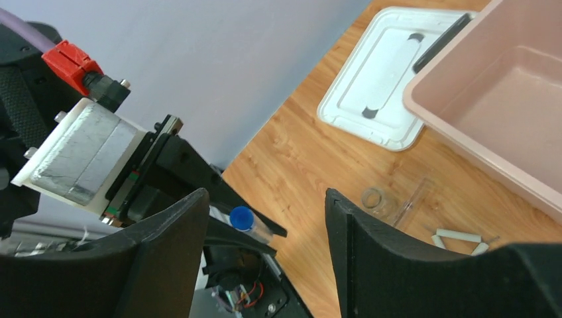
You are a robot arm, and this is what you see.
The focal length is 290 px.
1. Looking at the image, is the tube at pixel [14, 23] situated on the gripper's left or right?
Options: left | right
left
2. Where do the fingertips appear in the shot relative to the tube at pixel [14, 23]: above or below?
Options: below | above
below
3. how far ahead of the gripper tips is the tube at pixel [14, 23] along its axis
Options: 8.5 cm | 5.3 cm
8.5 cm
